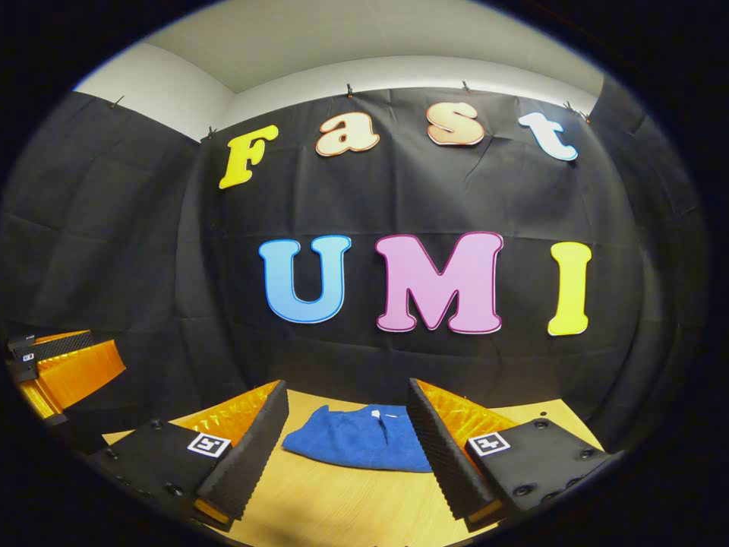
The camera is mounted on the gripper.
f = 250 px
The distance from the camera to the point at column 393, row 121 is 0.74 m.
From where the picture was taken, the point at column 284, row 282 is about 0.76 m away.
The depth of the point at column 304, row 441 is 0.46 m.
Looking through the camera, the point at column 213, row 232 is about 0.84 m away.
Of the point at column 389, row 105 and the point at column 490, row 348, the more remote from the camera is the point at column 389, row 105.
